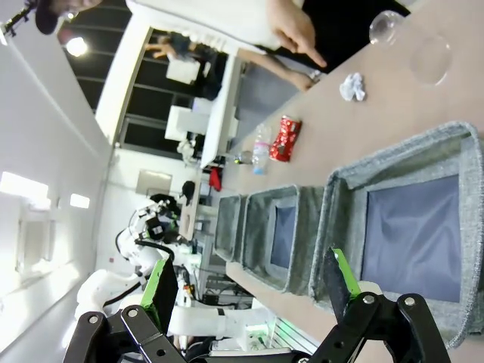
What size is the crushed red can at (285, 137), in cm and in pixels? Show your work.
Physical span ≈ 12.1 cm
Endpoints: (277, 160), (292, 119)
Apparent span = √((292 - 277)² + (160 - 119)²) = 44 px
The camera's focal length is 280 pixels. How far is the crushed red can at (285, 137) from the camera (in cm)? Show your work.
Depth = focal length · physical span / apparent span = 280 · 12.1 / 44 = 77.0 cm
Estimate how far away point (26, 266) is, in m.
2.21
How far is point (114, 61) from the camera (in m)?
4.93
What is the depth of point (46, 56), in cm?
208.6
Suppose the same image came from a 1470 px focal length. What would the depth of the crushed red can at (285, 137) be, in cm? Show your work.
Depth = focal length · physical span / apparent span = 1470 · 12.1 / 44 = 404.2 cm
